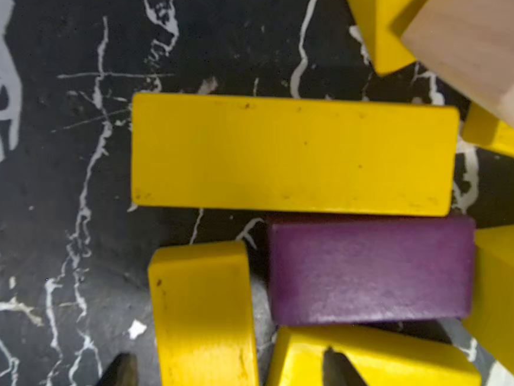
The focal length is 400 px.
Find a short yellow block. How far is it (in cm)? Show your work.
Position in the image: (206, 344)
Endpoints: (159, 356), (255, 345)
Apparent size = √((255 − 159)² + (356 − 345)²) = 97 px
True size ≈ 2.8 cm
Depth = focal length × true size / apparent size = 400 × 2.8 / 97 = 11.5 cm
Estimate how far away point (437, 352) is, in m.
0.125
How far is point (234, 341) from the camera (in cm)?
11.5
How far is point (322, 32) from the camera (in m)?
0.119
